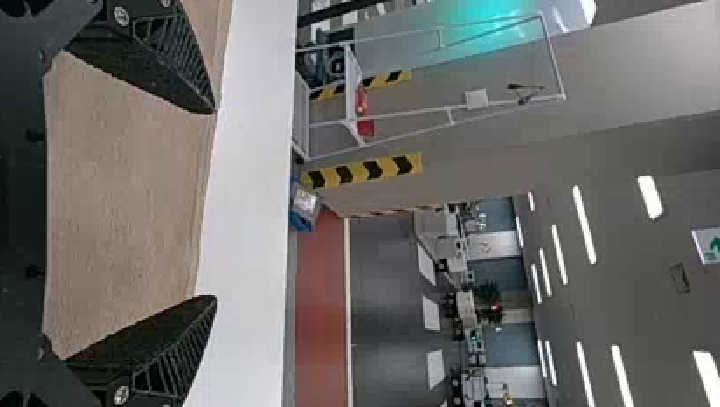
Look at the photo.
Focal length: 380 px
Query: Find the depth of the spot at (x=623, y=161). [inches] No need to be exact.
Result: 90 in
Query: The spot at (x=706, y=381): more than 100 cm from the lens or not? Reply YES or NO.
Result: YES
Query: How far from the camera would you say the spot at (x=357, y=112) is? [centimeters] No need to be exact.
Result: 221 cm
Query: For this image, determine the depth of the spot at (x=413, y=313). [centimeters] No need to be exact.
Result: 566 cm
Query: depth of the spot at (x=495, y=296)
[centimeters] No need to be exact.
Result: 1253 cm
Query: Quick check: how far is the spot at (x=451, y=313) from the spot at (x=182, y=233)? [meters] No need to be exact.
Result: 10.75 m
